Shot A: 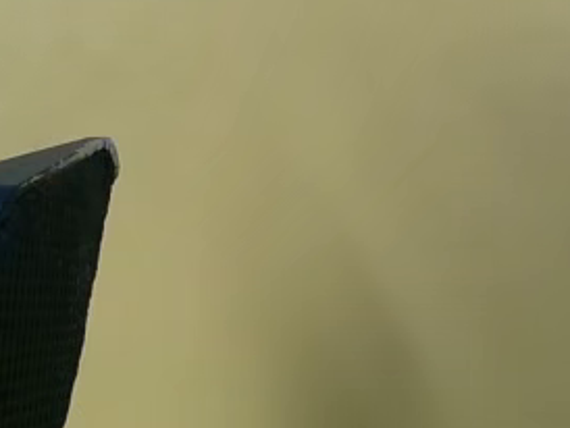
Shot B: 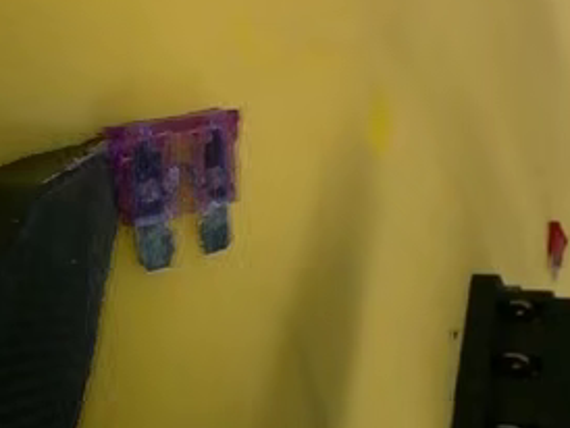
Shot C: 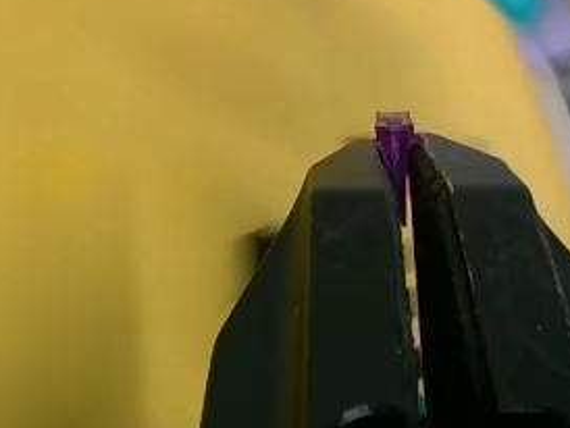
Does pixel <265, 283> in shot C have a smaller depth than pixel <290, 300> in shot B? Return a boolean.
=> True
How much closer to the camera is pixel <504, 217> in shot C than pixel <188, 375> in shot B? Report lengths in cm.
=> 3.9cm.
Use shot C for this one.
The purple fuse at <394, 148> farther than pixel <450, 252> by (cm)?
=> 2.2cm.
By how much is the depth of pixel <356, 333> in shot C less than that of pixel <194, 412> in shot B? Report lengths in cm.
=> 4.9cm.
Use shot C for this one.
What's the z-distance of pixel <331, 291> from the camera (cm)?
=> 6.6cm.
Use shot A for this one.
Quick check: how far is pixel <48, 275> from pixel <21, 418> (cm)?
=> 1.3cm.
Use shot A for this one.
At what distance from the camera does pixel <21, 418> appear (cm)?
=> 7.6cm.
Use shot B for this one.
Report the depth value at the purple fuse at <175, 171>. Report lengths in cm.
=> 10.0cm.
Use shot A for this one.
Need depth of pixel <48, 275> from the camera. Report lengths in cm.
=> 8.1cm.
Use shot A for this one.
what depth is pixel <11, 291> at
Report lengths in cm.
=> 7.2cm.
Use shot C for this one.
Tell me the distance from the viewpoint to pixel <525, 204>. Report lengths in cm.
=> 7.5cm.
